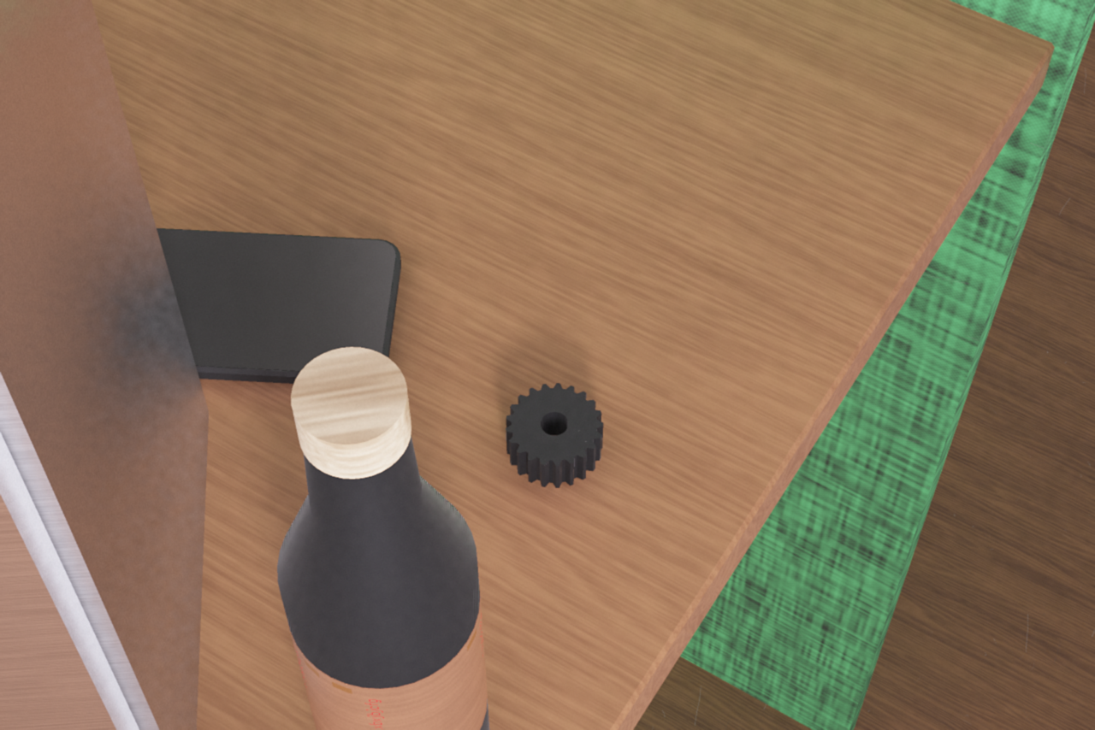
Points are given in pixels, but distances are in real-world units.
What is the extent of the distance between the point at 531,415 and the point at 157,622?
182 millimetres

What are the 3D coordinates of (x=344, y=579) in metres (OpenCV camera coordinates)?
(-0.057, 0.061, 0.523)

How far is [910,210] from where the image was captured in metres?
0.807

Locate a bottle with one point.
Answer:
[377, 562]

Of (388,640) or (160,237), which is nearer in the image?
(388,640)

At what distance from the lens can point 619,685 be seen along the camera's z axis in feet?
2.241

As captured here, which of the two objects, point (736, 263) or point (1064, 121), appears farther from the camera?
point (1064, 121)

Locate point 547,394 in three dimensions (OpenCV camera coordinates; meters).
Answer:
(0.000, 0.012, 0.734)

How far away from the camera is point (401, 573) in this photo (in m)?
0.524

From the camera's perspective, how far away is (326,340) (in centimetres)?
76.0

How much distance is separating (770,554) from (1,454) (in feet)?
3.210

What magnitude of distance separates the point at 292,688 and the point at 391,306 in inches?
6.71

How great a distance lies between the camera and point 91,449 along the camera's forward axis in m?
0.523

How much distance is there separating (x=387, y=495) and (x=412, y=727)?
4.70 inches

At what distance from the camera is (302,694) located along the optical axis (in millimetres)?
681

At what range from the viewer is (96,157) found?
55.3 cm

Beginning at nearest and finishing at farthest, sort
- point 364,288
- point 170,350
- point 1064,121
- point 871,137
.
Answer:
point 170,350 → point 364,288 → point 871,137 → point 1064,121

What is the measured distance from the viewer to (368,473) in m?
0.484
